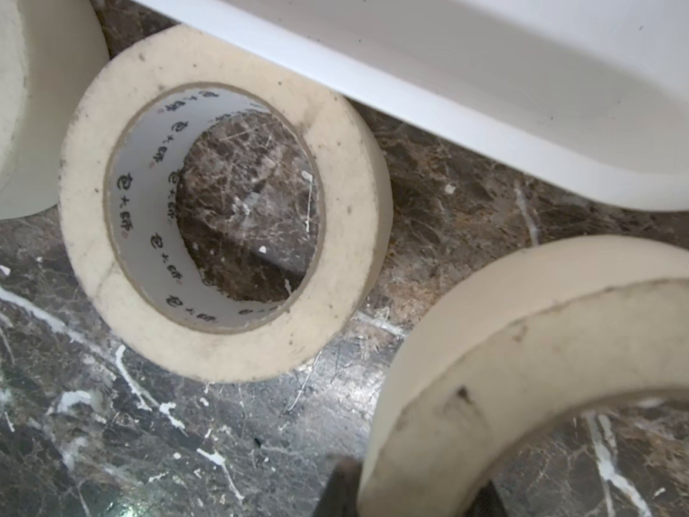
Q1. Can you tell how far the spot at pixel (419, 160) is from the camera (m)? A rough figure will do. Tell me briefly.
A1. 0.16 meters from the camera.

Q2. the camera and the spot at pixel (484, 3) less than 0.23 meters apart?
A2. yes

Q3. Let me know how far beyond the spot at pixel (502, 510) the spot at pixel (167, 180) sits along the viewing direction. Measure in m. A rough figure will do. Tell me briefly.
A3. The gap is 0.11 meters.

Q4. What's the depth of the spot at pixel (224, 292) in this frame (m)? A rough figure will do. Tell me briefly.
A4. Close to 0.19 meters.

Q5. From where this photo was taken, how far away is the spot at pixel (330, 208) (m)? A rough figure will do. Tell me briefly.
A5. Roughly 0.14 meters from the viewpoint.

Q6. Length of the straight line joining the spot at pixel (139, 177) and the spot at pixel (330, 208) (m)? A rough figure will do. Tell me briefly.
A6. I'd say 0.08 meters.

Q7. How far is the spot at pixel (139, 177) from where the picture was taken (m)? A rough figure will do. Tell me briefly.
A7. The spot at pixel (139, 177) sits about 0.17 meters away.

